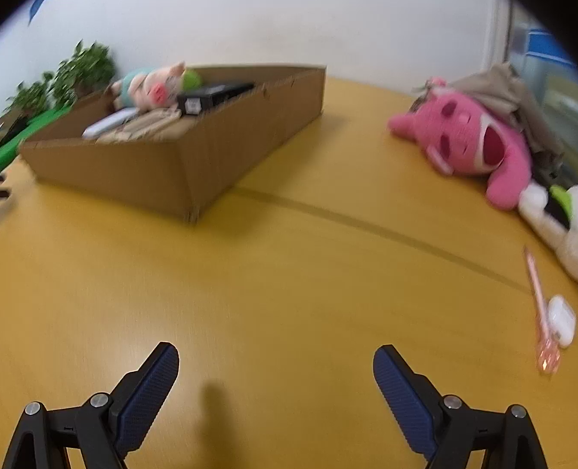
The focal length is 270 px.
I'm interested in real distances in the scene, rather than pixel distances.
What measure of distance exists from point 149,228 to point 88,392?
148mm

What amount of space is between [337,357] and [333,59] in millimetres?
949

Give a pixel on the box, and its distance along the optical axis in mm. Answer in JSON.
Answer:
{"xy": [170, 166], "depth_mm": 180}

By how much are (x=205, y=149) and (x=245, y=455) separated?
8.06 inches

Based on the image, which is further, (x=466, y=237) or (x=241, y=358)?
(x=466, y=237)

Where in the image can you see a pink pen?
[539,304]

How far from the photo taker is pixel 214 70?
453 mm

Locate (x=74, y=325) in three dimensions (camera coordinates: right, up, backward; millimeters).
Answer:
(-155, -60, -136)

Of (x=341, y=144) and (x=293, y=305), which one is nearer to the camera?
(x=293, y=305)

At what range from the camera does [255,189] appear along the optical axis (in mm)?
254

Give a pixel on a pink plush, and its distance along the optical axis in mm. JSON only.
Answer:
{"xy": [471, 141], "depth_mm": 254}

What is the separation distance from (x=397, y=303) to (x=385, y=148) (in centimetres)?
26.3

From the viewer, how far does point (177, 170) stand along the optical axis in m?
0.179

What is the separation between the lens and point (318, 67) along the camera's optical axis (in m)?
0.395

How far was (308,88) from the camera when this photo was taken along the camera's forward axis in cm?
32.8

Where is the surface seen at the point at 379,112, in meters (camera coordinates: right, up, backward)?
(0.196, 0.268, -0.507)

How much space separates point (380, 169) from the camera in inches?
11.93

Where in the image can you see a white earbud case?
(562,319)

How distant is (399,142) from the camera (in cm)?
38.1

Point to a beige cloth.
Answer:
(506,88)

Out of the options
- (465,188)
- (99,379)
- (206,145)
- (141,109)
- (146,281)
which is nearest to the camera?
(99,379)

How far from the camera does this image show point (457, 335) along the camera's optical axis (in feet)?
0.485
